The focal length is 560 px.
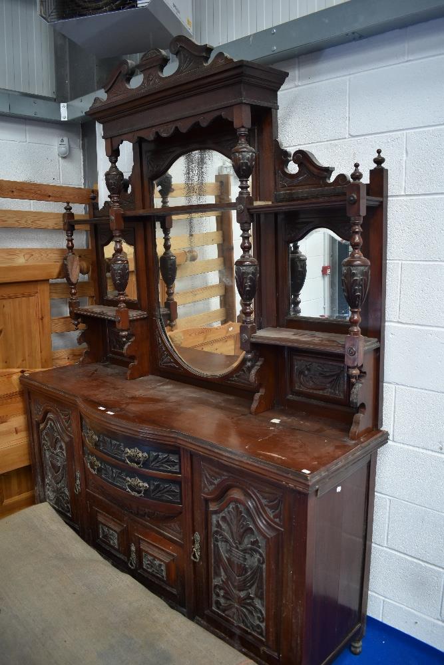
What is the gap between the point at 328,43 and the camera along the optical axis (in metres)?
1.83

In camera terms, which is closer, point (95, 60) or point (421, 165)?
point (421, 165)

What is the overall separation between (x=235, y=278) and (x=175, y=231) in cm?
46

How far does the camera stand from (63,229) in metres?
2.81

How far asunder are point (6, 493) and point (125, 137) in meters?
1.79

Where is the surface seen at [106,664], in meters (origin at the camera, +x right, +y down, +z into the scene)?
(-0.30, 0.87, 1.47)

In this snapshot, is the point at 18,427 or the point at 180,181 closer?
the point at 180,181

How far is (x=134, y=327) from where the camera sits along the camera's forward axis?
243 cm

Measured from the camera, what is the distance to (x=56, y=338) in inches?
120

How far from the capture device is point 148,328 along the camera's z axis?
249cm

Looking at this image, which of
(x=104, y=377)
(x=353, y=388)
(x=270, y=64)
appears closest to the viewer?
(x=353, y=388)

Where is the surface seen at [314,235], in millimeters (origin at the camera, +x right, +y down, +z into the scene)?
(312, -329, 1879)

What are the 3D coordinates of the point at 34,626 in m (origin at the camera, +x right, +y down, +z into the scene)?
(-0.54, 0.85, 1.61)

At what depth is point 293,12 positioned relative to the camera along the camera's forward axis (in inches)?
80.0

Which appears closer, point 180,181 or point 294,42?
point 294,42

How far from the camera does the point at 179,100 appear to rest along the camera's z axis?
199cm

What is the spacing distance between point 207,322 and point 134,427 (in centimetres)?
52

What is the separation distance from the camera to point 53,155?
301 centimetres

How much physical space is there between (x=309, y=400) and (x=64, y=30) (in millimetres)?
1850

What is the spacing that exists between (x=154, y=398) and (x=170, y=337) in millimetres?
322

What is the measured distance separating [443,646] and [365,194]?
5.01ft

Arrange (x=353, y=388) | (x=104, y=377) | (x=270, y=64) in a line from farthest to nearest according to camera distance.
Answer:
(x=104, y=377) > (x=270, y=64) > (x=353, y=388)

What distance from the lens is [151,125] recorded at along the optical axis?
2119 mm
